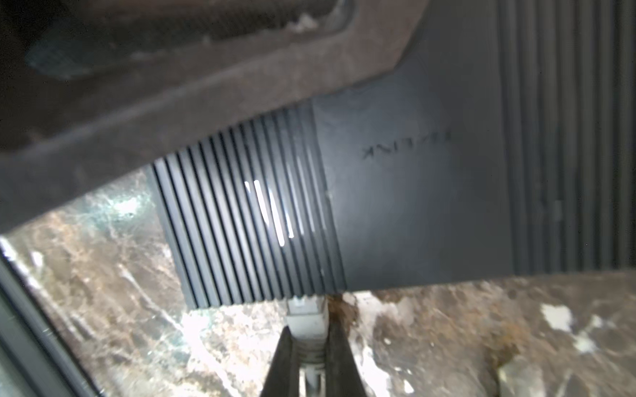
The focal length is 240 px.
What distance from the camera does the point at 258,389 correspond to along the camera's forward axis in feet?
0.371

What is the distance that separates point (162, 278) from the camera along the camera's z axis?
0.110 meters

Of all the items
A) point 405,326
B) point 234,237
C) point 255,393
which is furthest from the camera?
point 255,393

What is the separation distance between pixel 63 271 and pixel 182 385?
0.082 m

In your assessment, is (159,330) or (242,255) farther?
(159,330)

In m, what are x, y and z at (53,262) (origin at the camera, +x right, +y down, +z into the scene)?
(-0.136, 0.031, 0.122)

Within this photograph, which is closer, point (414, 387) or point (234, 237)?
point (234, 237)

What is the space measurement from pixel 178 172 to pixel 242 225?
2.1cm

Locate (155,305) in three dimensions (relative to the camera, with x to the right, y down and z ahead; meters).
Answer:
(-0.077, 0.047, 0.114)

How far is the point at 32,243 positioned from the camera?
4.78 inches

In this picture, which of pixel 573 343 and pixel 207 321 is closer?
pixel 573 343

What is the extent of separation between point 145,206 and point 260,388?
3.68 inches

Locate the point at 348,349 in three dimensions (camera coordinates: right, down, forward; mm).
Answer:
(10, 45, 78)

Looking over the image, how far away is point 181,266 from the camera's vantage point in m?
0.068

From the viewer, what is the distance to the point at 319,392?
0.085 metres

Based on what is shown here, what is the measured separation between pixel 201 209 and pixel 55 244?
0.382ft

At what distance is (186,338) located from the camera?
115 mm

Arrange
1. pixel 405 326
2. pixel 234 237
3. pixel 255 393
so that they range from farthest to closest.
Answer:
pixel 255 393
pixel 405 326
pixel 234 237

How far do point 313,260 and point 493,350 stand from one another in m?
0.078

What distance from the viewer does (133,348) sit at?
0.124 m

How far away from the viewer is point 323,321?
83 mm

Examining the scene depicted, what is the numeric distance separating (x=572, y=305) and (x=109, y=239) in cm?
18.3

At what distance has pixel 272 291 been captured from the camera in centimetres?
6.8
